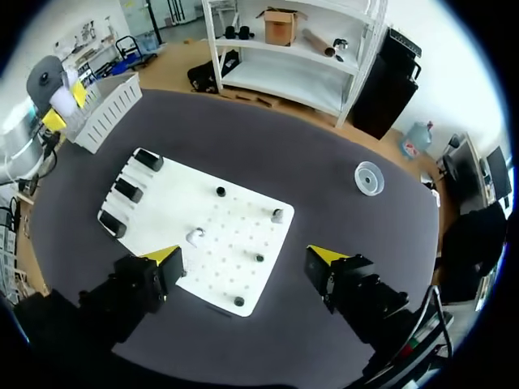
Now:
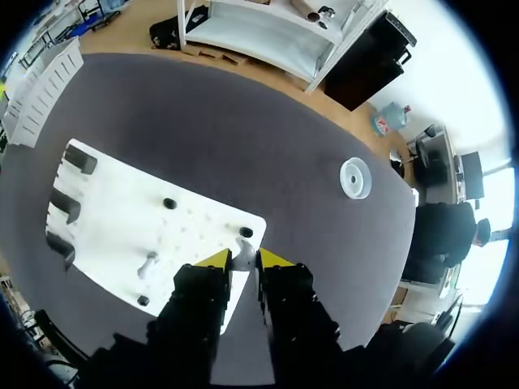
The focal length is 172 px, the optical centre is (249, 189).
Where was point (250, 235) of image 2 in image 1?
[280, 216]
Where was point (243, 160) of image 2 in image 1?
[276, 166]
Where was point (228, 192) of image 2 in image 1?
[264, 187]
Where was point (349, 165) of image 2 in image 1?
[363, 169]
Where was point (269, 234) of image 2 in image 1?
[297, 218]
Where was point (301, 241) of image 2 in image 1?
[324, 228]
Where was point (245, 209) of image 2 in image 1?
[278, 199]
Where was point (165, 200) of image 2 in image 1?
[218, 190]
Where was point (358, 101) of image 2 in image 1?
[385, 129]
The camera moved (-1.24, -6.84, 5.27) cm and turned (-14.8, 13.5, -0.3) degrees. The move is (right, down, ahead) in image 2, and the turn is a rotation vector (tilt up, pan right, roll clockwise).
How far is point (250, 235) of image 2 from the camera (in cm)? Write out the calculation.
Match in image 1: (280, 216)
Lens distortion: small
Corrected for the turn = (280, 216) rotated by (14.8, -13.5, 0.3) degrees = (239, 171)
Parallax in y = 171 − 235 = -64 px
Pixels from centre = 171 − 189 = -18 px
Depth = (focal length × move down − pixels from centre × move ahead) ÷ parallax = (172 × (-6.84) − (-18) × 5.27) ÷ (-64) = (-1176.48 − (-94.86)) ÷ (-64) = -1081.62 ÷ (-64) = 16.9 cm
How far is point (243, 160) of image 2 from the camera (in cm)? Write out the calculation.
Match in image 1: (276, 166)
Lens distortion: small
Corrected for the turn = (276, 166) rotated by (14.8, -13.5, 0.3) degrees = (236, 118)
Parallax in y = 118 − 160 = -42 px
Pixels from centre = 118 − 189 = -71 px
Depth = (focal length × move down − pixels from centre × move ahead) ÷ parallax = (172 × (-6.84) − (-71) × 5.27) ÷ (-42) = (-1176.48 − (-374.17)) ÷ (-42) = -802.31 ÷ (-42) = 19.1 cm
